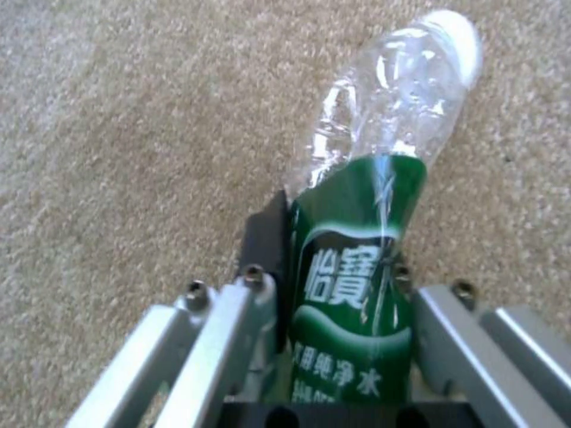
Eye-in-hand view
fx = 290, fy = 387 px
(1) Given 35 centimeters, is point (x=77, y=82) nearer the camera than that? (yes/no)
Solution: Yes.
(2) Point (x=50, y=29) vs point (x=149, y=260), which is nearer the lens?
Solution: point (x=149, y=260)
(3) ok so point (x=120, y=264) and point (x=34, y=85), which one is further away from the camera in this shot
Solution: point (x=34, y=85)
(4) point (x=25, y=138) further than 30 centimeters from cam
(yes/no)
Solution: No.
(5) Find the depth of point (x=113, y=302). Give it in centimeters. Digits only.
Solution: 13.5
